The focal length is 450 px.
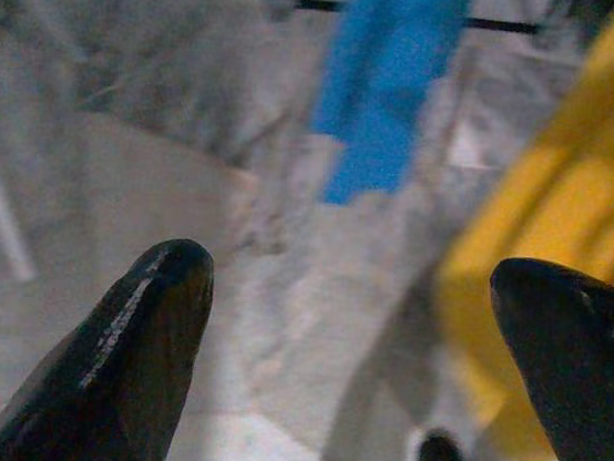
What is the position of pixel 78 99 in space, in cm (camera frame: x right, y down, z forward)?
(-41.5, -23.8, 83.3)

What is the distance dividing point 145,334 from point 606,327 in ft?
0.227

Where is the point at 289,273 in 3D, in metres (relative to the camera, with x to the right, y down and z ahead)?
(-0.027, 0.069, 0.716)

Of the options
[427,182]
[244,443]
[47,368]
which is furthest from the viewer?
[427,182]

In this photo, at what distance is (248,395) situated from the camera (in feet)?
2.117

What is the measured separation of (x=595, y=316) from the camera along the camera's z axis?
0.067m

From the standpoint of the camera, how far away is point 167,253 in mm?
89

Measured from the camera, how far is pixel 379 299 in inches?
28.06

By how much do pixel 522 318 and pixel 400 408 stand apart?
24.83 inches

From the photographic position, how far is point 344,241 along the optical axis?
0.744 meters

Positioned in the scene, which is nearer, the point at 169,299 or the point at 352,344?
the point at 169,299

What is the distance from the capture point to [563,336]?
7.3cm

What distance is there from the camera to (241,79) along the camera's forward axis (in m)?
0.854

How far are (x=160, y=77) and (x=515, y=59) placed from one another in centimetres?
71.2

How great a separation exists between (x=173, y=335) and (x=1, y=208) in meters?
0.635

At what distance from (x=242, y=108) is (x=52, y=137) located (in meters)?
0.338

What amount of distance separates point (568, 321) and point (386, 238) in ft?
2.249

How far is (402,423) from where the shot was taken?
650mm

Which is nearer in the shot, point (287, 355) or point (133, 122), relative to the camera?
point (287, 355)

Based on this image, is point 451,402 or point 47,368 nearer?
point 47,368

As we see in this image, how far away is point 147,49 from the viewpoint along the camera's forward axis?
0.862 metres

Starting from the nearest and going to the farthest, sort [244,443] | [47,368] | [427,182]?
[47,368], [244,443], [427,182]

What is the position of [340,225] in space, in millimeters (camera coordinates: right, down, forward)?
(57, -8, 754)
